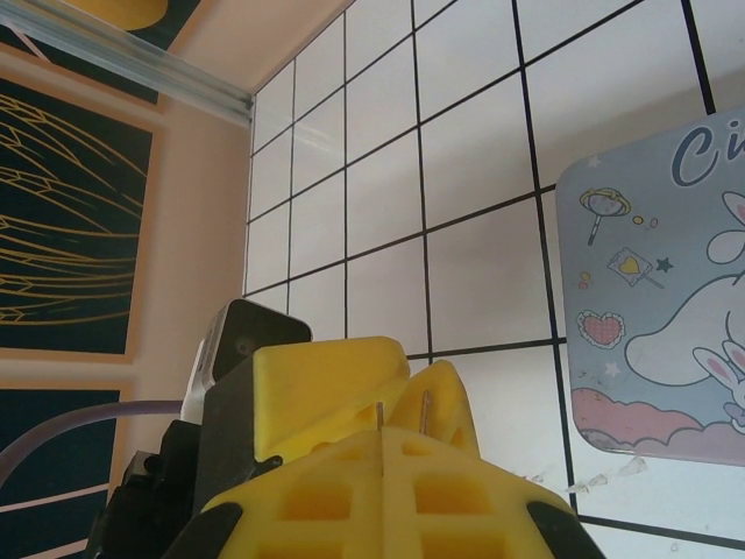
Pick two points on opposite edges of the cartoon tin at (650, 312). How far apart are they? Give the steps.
Physical size ~ 12.8 cm
Edge pixels: (650, 136), (650, 455)
Size in pixels = 455 - 136 = 319 px
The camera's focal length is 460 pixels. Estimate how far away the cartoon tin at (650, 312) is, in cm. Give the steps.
Depth = focal length * physical size / size in pixels = 460 * 12.8 / 319 = 18.5 cm
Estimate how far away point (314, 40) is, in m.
0.562
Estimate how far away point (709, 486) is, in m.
0.217
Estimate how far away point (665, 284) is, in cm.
17.8
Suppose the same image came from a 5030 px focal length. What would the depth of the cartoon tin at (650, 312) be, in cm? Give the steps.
Depth = focal length * physical size / size in pixels = 5030 * 12.8 / 319 = 201.8 cm
